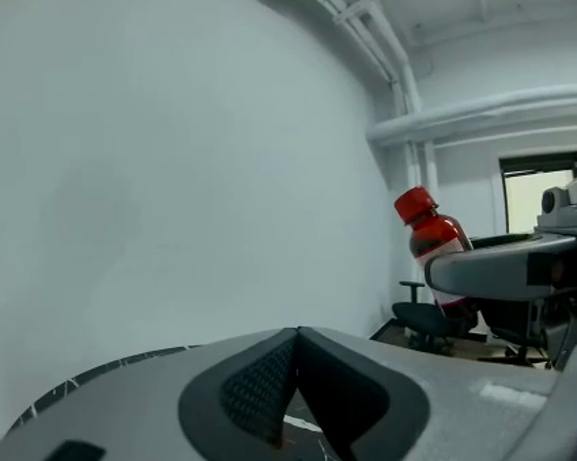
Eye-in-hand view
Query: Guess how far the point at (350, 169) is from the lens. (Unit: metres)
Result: Its depth is about 1.542 m.
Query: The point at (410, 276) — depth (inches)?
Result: Around 72.5 in.
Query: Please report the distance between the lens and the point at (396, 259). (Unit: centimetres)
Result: Approximately 196.7 cm.
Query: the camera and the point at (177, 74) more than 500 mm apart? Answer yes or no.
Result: yes
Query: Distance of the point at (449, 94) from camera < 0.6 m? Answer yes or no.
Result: no
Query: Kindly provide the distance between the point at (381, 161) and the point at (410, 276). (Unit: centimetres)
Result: I'd say 123.5 cm.
